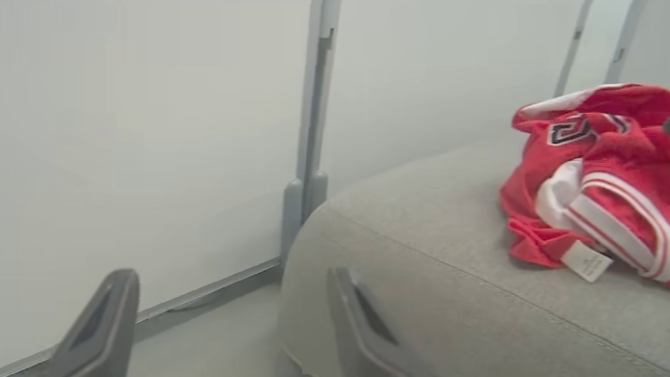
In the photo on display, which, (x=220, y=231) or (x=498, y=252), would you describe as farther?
(x=220, y=231)

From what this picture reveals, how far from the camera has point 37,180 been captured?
21.29 inches

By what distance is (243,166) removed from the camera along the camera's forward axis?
809mm

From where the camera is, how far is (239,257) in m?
0.879

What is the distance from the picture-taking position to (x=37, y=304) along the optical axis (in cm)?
58.5

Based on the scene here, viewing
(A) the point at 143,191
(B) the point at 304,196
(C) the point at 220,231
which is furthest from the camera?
(B) the point at 304,196

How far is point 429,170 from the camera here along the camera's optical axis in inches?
26.16

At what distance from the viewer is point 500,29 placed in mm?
1284

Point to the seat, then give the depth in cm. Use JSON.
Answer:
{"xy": [491, 313], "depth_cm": 44.6}

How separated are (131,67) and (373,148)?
1.965ft

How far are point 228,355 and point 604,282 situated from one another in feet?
1.869

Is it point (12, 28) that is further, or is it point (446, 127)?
point (446, 127)

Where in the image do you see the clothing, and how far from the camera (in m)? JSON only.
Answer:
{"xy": [617, 185], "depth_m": 0.449}

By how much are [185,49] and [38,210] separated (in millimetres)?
298

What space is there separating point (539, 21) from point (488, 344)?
3.935 ft

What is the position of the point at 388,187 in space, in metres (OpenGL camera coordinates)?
(0.064, 0.000, -0.613)

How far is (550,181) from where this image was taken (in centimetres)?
48.3

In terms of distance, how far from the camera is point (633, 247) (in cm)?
44.0

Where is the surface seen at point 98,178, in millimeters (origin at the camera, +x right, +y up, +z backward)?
(-320, 16, -606)
